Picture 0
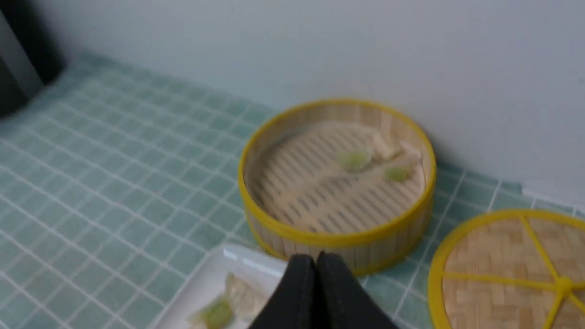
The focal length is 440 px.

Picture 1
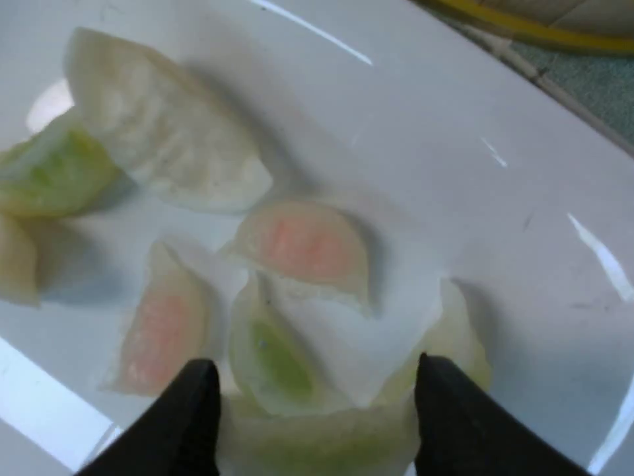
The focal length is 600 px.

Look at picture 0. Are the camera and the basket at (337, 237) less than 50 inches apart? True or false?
True.
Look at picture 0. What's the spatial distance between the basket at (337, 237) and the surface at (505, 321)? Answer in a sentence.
It's about 7 inches.
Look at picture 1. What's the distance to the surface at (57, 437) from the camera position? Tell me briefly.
Depth: 7 inches.
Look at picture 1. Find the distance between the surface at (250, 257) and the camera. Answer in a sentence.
It's 7 inches away.
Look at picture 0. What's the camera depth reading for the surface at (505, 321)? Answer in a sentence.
That's 18 inches.
